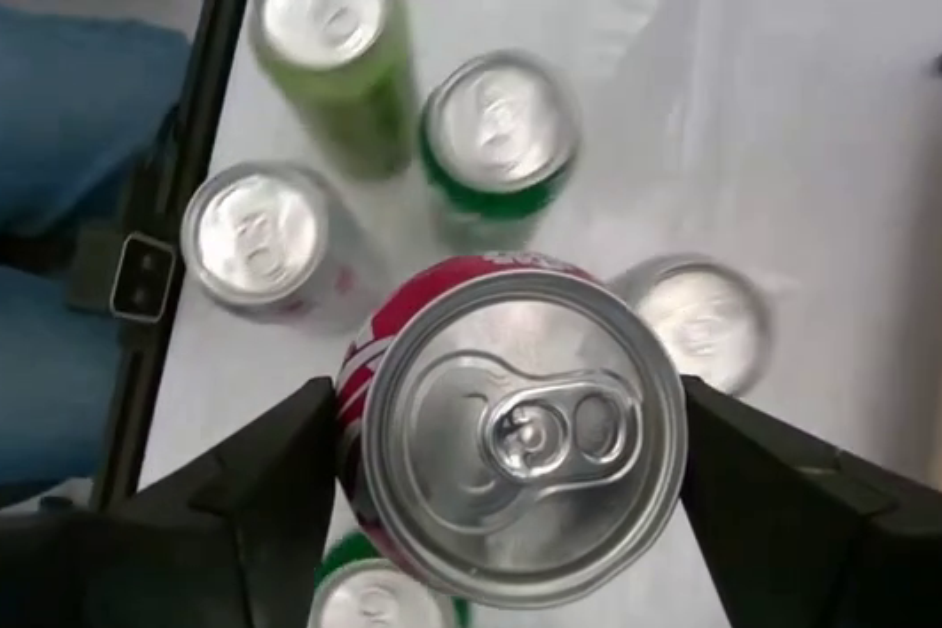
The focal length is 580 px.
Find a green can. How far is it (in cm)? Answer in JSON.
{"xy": [332, 43], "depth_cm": 22.2}
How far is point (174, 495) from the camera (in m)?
0.065
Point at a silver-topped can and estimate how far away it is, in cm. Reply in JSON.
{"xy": [513, 440], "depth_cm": 9.4}
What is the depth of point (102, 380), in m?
0.421
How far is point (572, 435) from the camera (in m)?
0.094
